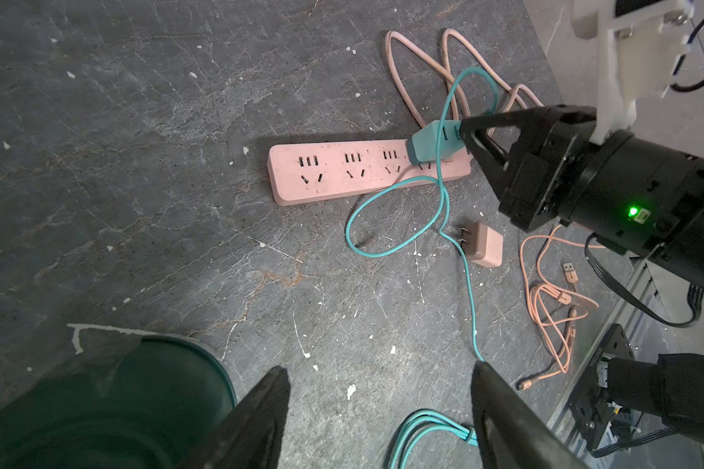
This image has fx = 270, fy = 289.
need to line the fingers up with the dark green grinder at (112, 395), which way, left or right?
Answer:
Looks like left.
